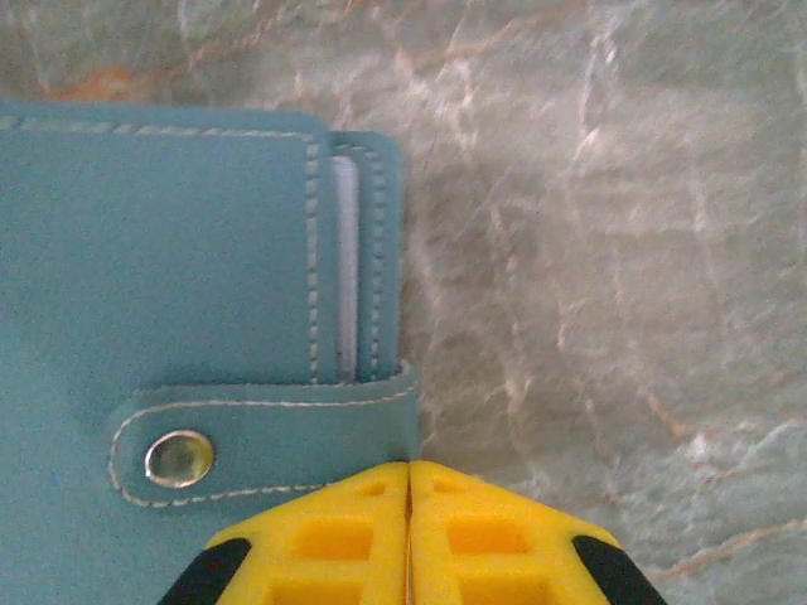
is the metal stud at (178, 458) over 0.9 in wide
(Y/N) N.
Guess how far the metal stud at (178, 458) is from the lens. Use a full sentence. Relative to the camera, the metal stud at (178, 458) sits at a depth of 3.1 in.
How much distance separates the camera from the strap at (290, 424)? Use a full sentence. The range from the camera to the strap at (290, 424) is 3.2 in.
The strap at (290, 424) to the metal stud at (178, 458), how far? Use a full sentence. The distance separating the strap at (290, 424) and the metal stud at (178, 458) is roughly 0.7 in.
